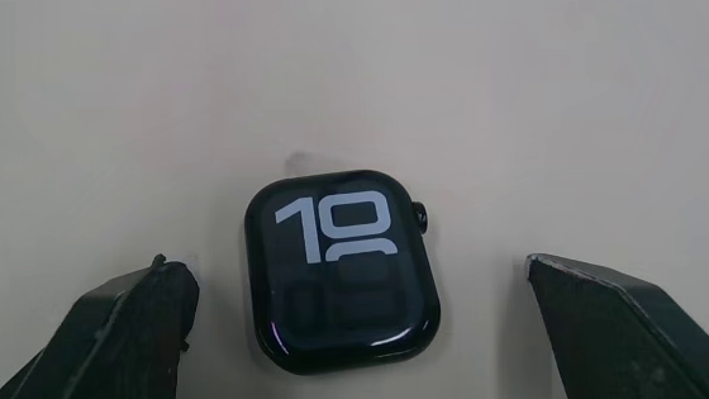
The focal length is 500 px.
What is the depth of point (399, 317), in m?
0.092
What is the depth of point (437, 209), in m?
0.112
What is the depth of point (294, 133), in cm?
12.2
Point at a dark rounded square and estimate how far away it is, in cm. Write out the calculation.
Position in the image: (345, 297)
Endpoints: (327, 175), (354, 365)
Apparent span = √((354 − 327)² + (365 − 175)²) = 192 px
True span ≈ 3.9 cm
Distance from the camera = focal length × true span ÷ apparent span = 500 × 3.9 ÷ 192 = 10.2 cm
